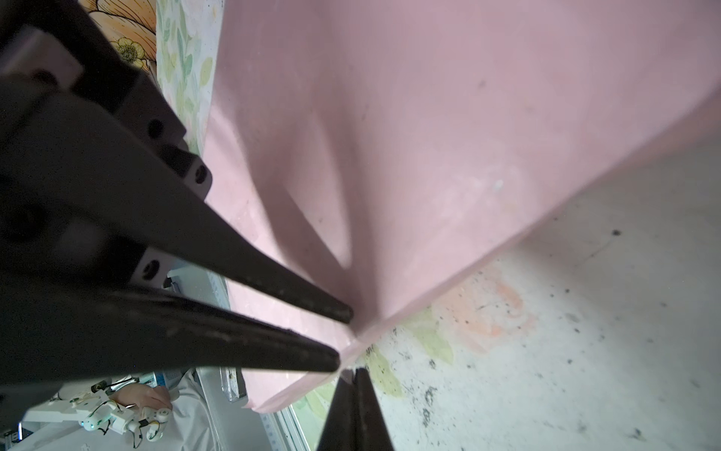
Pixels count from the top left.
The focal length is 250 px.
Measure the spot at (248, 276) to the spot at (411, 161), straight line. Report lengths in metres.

It comes to 0.046 m.

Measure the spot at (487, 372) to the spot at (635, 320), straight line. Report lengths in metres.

It comes to 0.065 m.

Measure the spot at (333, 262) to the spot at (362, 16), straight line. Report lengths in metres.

It comes to 0.063 m.

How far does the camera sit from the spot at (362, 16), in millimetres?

The spot at (362, 16) sits about 59 mm away.

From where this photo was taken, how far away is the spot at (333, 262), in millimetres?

I'd estimate 86 mm.

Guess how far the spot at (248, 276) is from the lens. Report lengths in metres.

0.062 m.

